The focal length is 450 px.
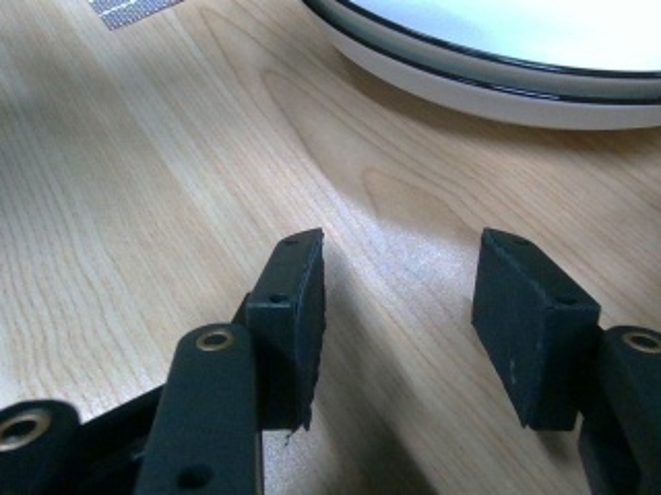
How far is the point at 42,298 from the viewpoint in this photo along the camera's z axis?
121 millimetres

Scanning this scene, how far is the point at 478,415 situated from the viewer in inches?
3.80

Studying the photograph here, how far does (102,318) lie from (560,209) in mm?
126

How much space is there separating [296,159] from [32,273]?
0.08 m

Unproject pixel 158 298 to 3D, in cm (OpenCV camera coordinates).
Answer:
(-4.4, 1.3, 11.8)

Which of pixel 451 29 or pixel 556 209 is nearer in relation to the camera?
pixel 556 209

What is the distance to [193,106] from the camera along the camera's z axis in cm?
15.5

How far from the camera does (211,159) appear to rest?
14.2 cm

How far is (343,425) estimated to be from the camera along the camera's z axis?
0.10 metres

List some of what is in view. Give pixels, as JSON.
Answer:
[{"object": "white bowl", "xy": [579, 62]}]

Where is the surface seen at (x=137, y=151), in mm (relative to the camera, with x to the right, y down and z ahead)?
(-61, -31, 146)

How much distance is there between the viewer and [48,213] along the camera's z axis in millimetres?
136

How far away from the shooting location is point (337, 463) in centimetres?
9.4

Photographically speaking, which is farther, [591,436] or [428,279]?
[428,279]

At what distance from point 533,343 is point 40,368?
0.364ft

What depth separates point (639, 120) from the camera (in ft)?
0.34

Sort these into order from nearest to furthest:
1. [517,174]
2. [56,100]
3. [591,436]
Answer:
[591,436], [517,174], [56,100]

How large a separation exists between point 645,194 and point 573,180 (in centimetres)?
2.0
